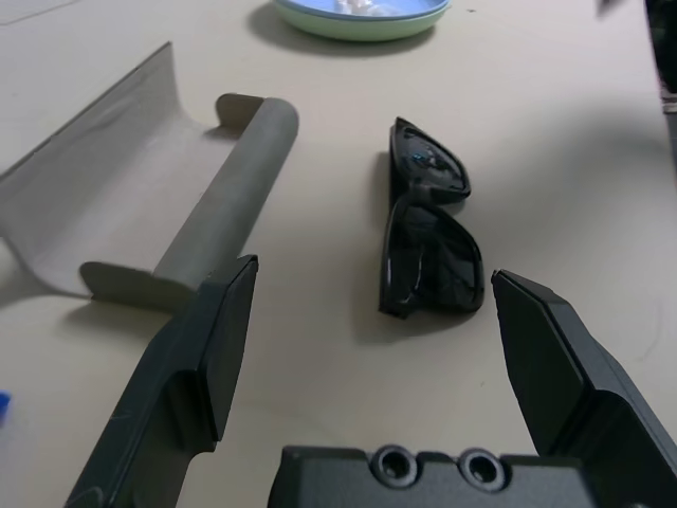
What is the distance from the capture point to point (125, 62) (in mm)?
354

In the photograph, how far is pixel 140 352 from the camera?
0.559 ft

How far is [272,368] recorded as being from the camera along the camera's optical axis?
0.168m

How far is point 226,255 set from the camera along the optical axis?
0.191 meters

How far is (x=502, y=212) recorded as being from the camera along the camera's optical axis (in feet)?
0.793

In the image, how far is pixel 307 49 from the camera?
0.391 meters

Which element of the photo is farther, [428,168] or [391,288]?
[428,168]

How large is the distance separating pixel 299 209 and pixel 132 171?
0.343 ft

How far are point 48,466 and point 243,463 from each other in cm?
6.6

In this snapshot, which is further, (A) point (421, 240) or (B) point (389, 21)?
(B) point (389, 21)

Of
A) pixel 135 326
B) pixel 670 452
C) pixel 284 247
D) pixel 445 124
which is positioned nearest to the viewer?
pixel 670 452

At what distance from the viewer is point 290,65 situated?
367 mm

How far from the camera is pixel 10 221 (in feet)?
0.533

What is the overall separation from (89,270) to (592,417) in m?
0.179

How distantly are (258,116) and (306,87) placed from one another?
0.104m

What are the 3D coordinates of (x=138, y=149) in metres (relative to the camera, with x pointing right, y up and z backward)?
(-0.120, 0.064, -0.249)

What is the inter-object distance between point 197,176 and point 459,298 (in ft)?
0.555

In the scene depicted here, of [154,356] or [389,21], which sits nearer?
[154,356]

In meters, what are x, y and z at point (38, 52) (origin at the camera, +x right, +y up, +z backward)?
(-0.260, 0.177, -0.359)

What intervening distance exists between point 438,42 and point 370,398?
38.1 cm

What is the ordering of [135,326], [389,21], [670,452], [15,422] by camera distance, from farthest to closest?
[389,21]
[135,326]
[15,422]
[670,452]

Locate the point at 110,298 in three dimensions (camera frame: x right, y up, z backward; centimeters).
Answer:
(-10.1, -1.9, -18.4)

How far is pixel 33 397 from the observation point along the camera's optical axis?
0.512ft
